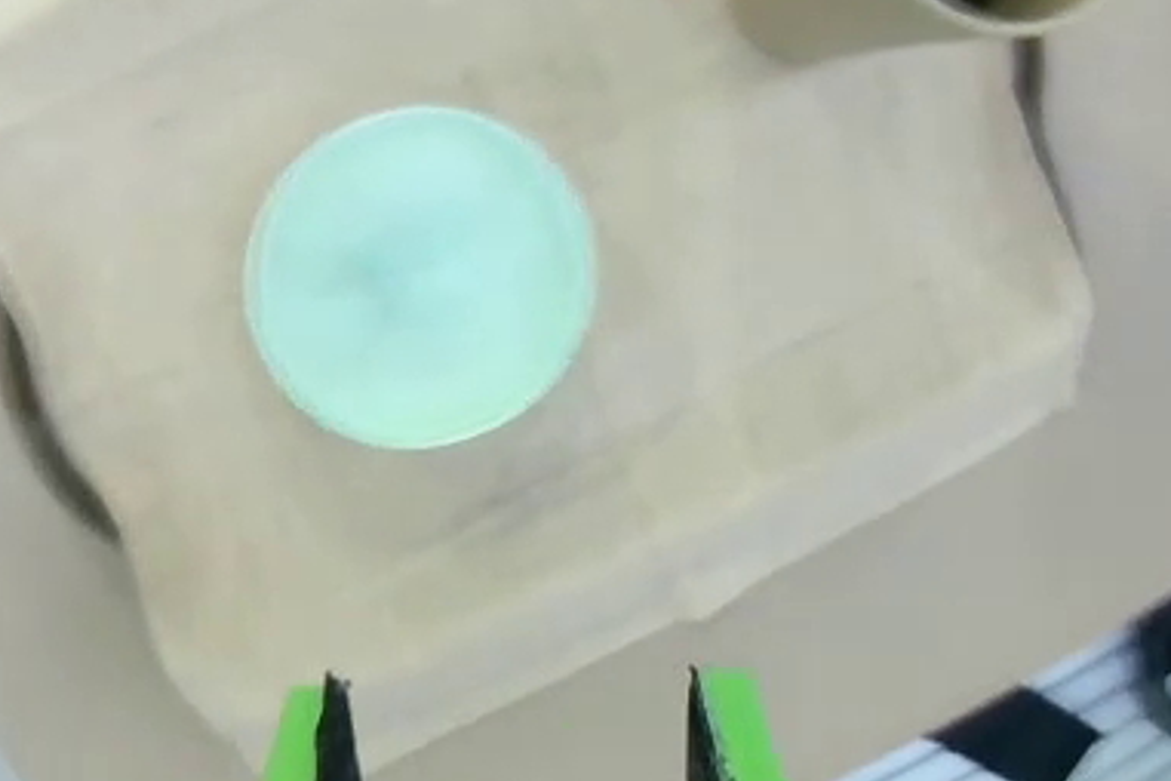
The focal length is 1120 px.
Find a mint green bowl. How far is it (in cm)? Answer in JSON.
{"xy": [422, 253], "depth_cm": 38.1}
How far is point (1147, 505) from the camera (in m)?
0.491
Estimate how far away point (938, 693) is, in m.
0.496
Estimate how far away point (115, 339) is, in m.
0.408
